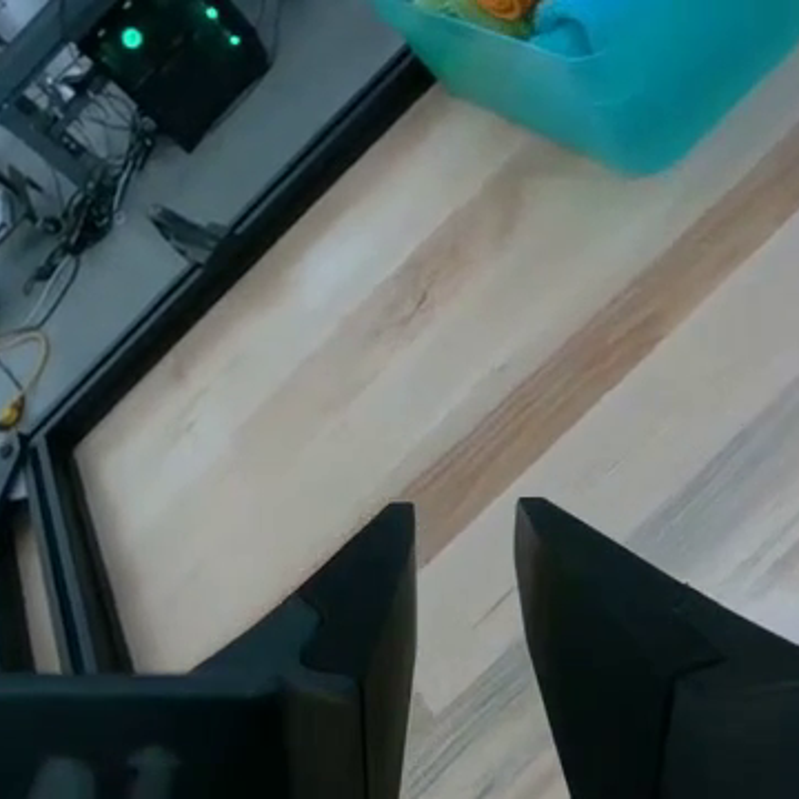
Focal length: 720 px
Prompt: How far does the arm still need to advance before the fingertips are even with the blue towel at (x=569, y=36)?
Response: 216 millimetres

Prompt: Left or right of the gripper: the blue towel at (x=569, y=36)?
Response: right

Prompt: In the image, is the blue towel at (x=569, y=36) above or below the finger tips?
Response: above

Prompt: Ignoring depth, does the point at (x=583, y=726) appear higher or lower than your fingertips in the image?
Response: lower

